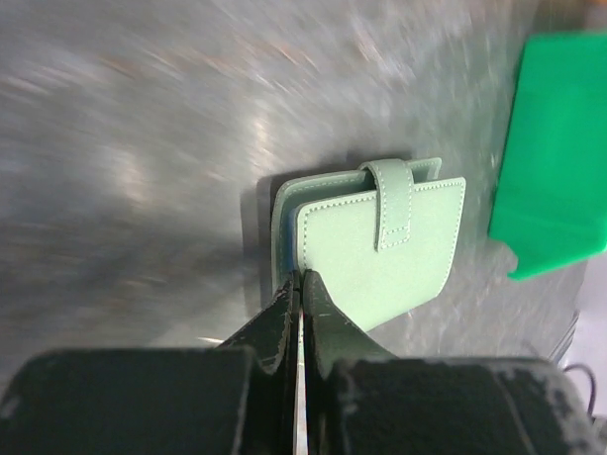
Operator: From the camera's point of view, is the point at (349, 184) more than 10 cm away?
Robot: yes
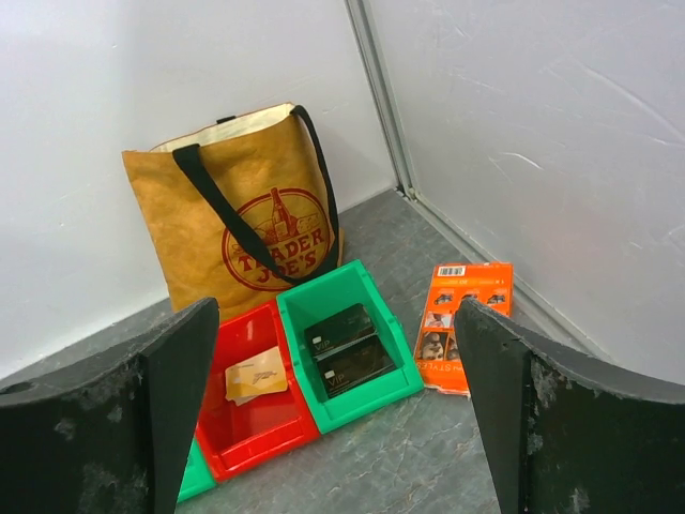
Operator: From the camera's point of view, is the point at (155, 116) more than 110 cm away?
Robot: no
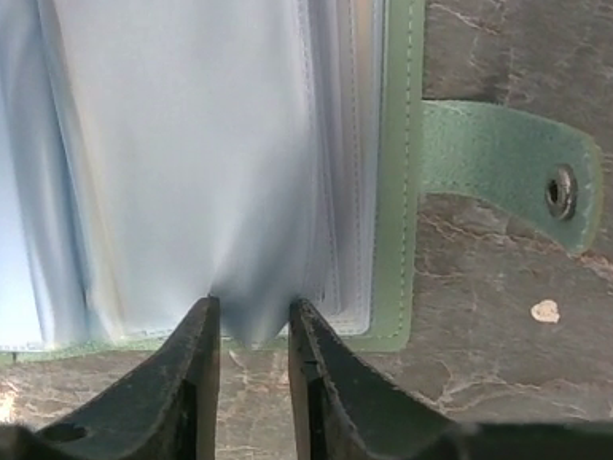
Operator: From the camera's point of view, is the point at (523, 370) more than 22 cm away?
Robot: no
